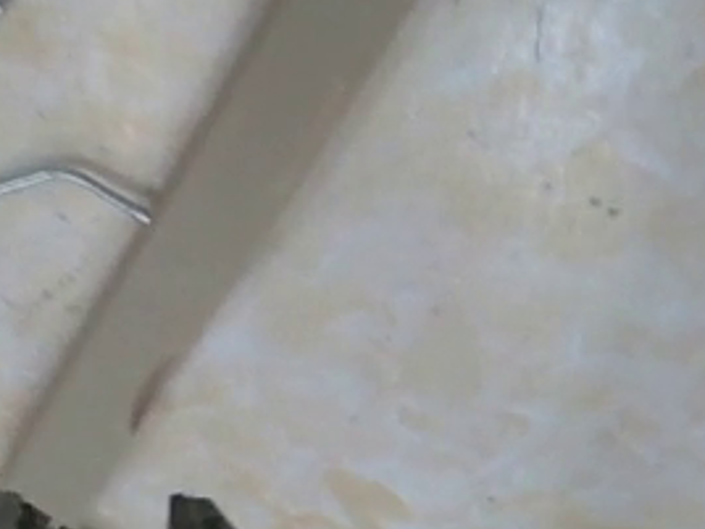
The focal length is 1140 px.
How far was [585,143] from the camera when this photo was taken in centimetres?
29.9

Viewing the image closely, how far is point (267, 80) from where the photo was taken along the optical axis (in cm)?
28.7

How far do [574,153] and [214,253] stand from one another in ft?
0.308

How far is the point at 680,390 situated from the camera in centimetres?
32.9

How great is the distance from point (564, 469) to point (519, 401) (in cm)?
2.7

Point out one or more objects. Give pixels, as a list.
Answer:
- hanger [251,161]

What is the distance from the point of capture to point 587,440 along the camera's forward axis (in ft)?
1.096

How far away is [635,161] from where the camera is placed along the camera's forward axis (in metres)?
0.302

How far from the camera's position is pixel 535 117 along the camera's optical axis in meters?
0.296

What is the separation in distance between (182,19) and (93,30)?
0.073 ft

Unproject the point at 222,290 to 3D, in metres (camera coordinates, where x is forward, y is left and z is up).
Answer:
(0.310, 0.036, -0.007)

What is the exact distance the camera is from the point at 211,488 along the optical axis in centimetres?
33.5

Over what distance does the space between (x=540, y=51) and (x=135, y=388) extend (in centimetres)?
13.9

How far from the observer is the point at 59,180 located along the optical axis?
294mm

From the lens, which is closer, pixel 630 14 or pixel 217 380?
pixel 630 14

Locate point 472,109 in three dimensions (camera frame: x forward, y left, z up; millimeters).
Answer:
(294, -28, 38)

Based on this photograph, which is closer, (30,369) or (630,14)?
(630,14)
